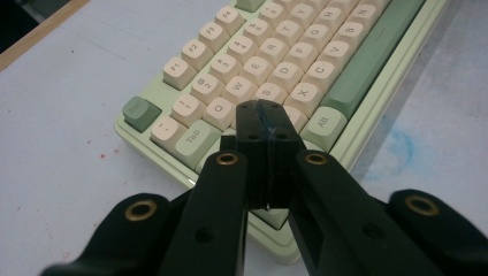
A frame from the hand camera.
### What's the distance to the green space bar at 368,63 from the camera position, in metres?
0.15

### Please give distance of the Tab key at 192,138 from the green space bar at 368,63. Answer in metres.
0.11

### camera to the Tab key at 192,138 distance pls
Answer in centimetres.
14

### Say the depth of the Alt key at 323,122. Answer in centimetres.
13

